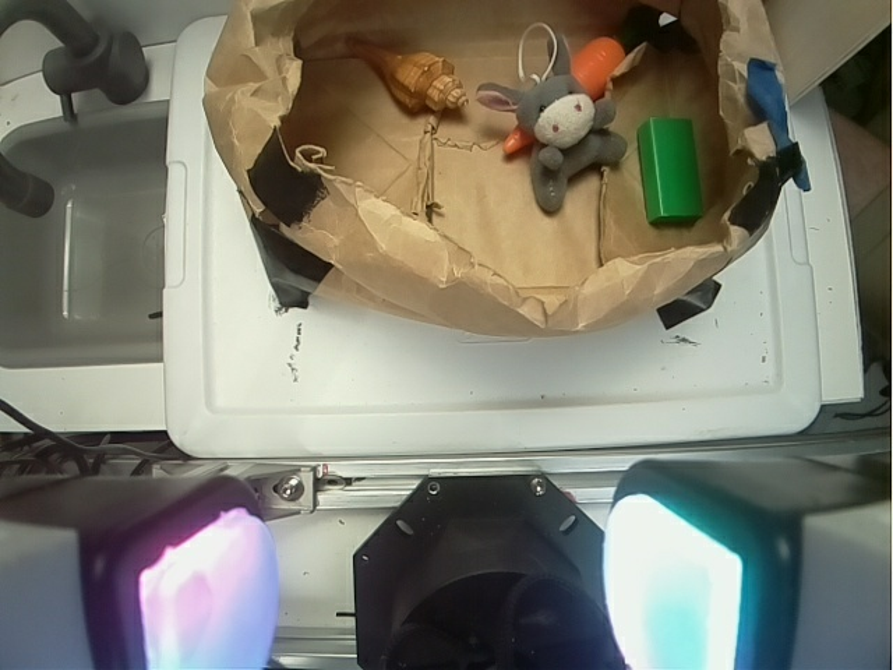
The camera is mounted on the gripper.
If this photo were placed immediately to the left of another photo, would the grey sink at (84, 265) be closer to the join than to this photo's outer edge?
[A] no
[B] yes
[A]
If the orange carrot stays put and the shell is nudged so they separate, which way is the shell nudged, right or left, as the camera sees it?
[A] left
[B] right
[A]
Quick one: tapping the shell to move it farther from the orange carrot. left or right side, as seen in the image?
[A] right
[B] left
[A]
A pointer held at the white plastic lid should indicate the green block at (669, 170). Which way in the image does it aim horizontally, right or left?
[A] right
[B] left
[A]
